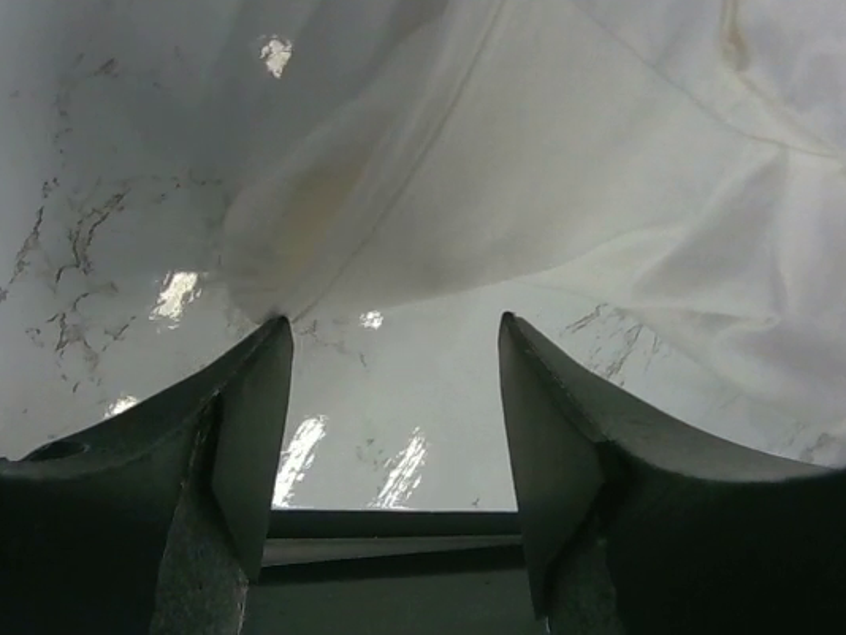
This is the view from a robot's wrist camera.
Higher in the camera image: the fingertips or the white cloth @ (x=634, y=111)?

In the camera image, the white cloth @ (x=634, y=111) appears higher than the fingertips.

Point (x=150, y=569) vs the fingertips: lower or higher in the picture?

Point (x=150, y=569) is lower in the picture.

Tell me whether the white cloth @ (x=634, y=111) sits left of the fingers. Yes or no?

no

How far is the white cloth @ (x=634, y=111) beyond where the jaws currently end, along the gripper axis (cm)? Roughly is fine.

About 8 centimeters, forward only.

